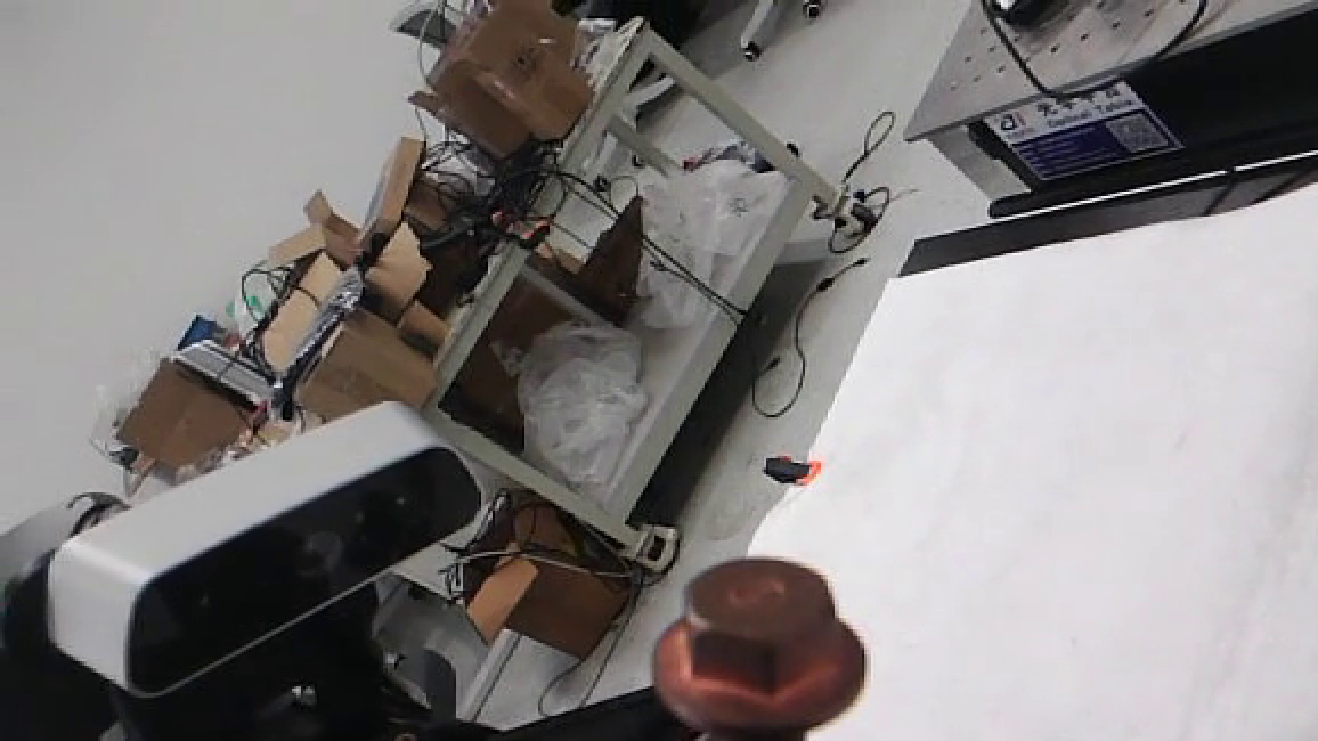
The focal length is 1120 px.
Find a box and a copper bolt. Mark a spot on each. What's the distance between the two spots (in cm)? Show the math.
Box: at (185, 420), depth ≈ 257.7 cm
Copper bolt: at (758, 666), depth ≈ 9.8 cm
Difference in the image plane ≈ 128.6 cm
Depth difference = 257.7 - 9.8 = 247.9 cm
Total distance = √(difference in the image plane² + depth difference²) = √(128.6² + 247.9²) = 279.3 cm
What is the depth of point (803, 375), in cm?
249.2
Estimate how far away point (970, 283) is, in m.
0.718
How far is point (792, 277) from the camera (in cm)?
277.7
